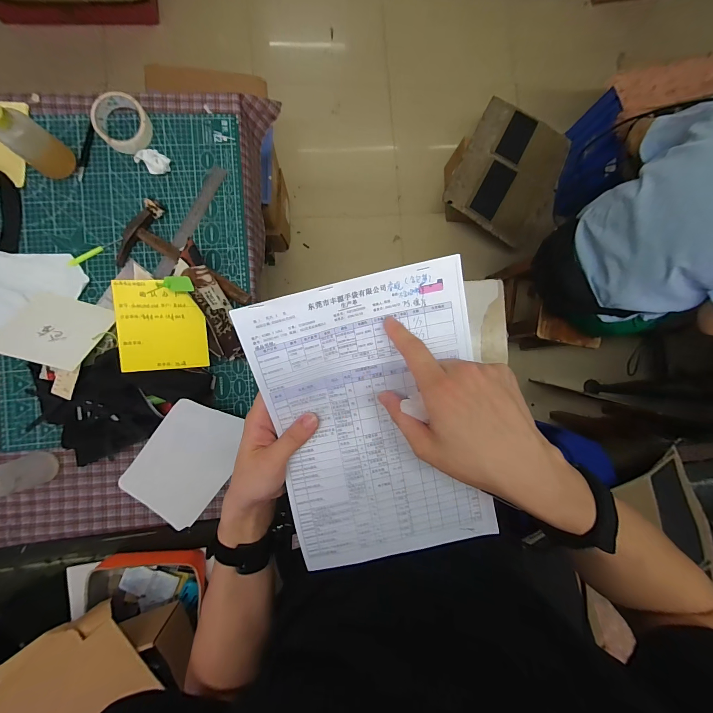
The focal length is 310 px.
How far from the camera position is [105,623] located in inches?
17.85

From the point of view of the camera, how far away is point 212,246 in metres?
0.59

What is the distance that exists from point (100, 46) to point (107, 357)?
5.560ft

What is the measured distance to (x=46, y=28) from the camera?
1303 millimetres

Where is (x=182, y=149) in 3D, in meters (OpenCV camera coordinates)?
(-0.330, -0.391, 0.589)

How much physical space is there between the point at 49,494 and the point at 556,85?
2262mm

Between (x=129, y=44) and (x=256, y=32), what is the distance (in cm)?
54.0

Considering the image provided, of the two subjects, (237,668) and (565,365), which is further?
(565,365)

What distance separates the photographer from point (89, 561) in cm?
58.7

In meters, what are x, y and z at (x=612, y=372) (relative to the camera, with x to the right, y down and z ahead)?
(1.173, 0.075, 1.439)

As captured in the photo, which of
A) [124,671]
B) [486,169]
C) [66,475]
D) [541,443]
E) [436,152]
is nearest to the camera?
[541,443]

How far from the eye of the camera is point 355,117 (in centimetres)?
142.3

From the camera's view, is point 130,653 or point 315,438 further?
point 130,653

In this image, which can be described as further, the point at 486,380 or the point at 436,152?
the point at 436,152

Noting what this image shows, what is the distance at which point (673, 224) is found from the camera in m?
0.65

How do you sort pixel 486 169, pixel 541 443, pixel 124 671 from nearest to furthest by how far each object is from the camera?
pixel 541 443, pixel 124 671, pixel 486 169

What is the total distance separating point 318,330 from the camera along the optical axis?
0.948 feet

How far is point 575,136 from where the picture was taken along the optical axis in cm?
132.1

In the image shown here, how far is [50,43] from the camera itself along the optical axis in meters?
1.31

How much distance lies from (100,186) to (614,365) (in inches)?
74.58

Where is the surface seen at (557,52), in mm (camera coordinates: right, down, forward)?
(924, -1392, 1438)

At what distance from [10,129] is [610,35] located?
226.8cm

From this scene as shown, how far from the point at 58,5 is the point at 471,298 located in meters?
2.03
